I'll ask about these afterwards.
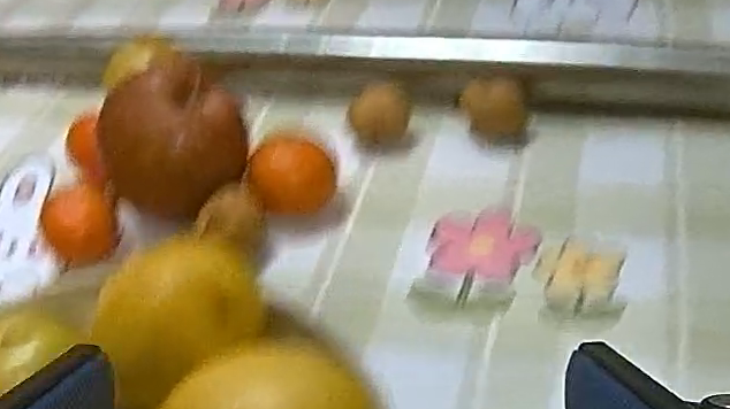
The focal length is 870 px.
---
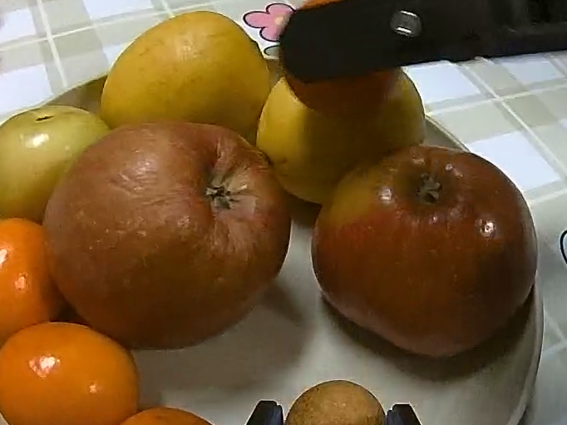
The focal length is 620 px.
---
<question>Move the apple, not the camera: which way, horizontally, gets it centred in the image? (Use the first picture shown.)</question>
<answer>right</answer>
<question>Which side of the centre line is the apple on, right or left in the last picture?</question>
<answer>right</answer>
